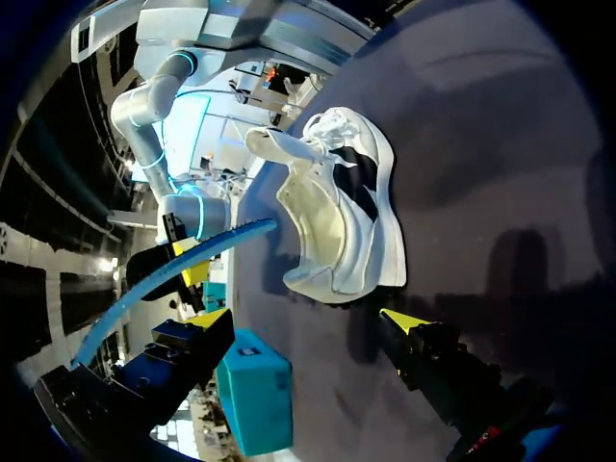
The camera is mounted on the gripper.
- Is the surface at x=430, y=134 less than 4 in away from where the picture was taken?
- nope
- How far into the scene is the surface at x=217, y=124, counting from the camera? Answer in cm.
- Its depth is about 289 cm.
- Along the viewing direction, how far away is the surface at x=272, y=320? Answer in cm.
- The surface at x=272, y=320 sits about 50 cm away.
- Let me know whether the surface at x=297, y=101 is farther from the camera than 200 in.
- nope
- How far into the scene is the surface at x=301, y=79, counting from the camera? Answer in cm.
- Roughly 197 cm from the viewpoint.
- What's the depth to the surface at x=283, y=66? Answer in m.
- It's 1.79 m away.
